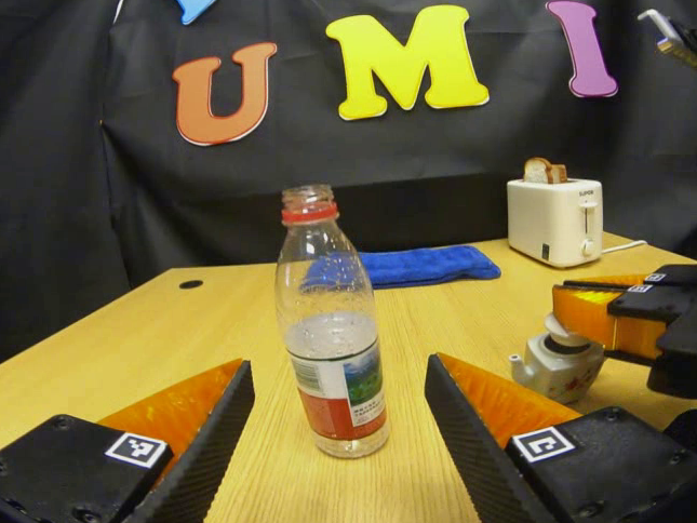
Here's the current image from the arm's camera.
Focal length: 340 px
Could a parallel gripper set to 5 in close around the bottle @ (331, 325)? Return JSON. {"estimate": true}
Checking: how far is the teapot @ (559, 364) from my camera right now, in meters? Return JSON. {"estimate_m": 0.177}
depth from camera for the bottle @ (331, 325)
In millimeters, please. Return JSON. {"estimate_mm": 166}
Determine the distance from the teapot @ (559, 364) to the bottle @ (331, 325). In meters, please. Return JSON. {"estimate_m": 0.156}
